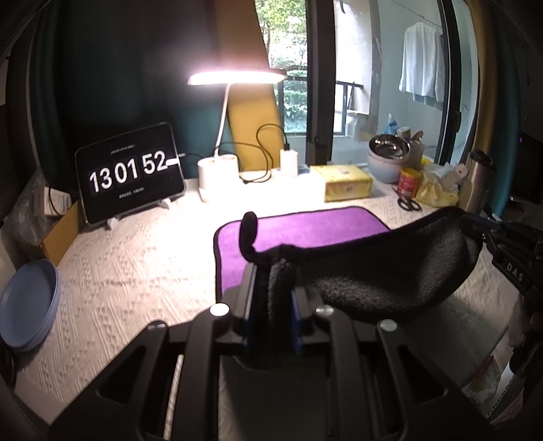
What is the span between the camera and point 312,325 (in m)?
0.073

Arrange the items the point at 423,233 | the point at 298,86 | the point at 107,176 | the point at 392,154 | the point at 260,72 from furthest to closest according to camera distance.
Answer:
1. the point at 298,86
2. the point at 392,154
3. the point at 107,176
4. the point at 260,72
5. the point at 423,233

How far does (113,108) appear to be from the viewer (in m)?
0.334

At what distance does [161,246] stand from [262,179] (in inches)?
11.81

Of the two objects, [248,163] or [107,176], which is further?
[248,163]

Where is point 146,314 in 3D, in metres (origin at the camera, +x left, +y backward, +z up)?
(0.152, -0.204, -0.119)

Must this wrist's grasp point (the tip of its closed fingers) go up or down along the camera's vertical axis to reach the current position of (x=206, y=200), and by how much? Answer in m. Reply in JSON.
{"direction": "up", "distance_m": 0.075}

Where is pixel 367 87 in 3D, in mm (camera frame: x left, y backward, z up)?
(-1127, -1827, 1512)

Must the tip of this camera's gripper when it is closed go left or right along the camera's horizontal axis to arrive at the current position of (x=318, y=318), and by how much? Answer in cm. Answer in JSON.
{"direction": "right", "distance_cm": 2.0}

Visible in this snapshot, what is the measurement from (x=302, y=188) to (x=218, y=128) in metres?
0.239

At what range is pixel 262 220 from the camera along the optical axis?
36.8cm

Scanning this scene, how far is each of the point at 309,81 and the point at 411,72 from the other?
161.5 cm

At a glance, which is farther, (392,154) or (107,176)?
(392,154)

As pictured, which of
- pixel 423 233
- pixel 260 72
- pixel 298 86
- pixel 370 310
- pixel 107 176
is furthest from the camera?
pixel 298 86

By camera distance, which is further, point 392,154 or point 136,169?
point 392,154

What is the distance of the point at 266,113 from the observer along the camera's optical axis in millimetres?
431

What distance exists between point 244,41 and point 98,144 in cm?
38.6

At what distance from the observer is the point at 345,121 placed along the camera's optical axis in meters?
2.159

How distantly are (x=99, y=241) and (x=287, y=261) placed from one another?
0.399 m

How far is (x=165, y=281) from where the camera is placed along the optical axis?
0.252 metres

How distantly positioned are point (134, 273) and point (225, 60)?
1.442 feet

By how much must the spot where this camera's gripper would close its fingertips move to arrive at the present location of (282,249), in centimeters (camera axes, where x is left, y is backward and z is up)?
(-0.8, 1.3, 1.8)

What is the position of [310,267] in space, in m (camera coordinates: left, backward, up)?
(-0.027, -0.131, -0.031)

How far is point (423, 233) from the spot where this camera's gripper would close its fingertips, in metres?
0.158

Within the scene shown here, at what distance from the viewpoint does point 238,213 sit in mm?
394

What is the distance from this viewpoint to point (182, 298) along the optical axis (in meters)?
0.232

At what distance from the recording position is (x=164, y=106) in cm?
38.8
